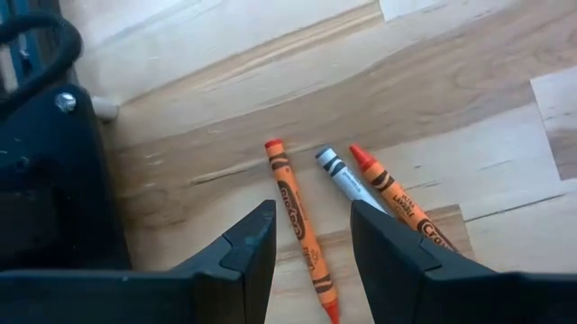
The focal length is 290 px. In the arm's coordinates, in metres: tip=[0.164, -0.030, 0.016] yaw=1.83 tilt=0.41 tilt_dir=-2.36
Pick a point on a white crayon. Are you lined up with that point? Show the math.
White crayon: at (331, 163)
Spot straight below the gripper: (325, 204)
Error right in the picture ≈ 0.003 m
Error up in the picture ≈ 0.020 m
Picture right, in the arm's axes = (cos(yaw), sin(yaw)) = (cos(1.83), sin(1.83)) = (-0.256, 0.967)
Picture up, in the arm's axes = (-sin(yaw), cos(yaw)) = (-0.967, -0.256)
Move = error right · picture right + error up · picture up = 0.003 · (-0.256, 0.967) + 0.020 · (-0.967, -0.256) = (-0.020, -0.002) m
New position = tip + move = (0.164, -0.030) + (-0.020, -0.002) = (0.144, -0.032) m
Length of the move = √((-0.020)² + (-0.002)²) = 0.02010 m
Lined up (within 0.02 m)? 0.02010 ≥ 0.02, so no
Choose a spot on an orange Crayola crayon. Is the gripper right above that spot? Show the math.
Orange Crayola crayon: at (285, 178)
Spot straight below the gripper: (325, 204)
Error right in the picture ≈ -0.019 m
Error up in the picture ≈ 0.012 m
Picture right, in the arm's axes = (cos(yaw), sin(yaw)) = (cos(1.83), sin(1.83)) = (-0.256, 0.967)
Picture up, in the arm's axes = (-sin(yaw), cos(yaw)) = (-0.967, -0.256)
Move = error right · picture right + error up · picture up = -0.019 · (-0.256, 0.967) + 0.012 · (-0.967, -0.256) = (-0.007, -0.021) m
New position = tip + move = (0.164, -0.030) + (-0.007, -0.021) = (0.157, -0.051) m
Length of the move = √((-0.007)² + (-0.021)²) = 0.022 m
Lined up (within 0.02 m)? 0.022 ≥ 0.02, so no
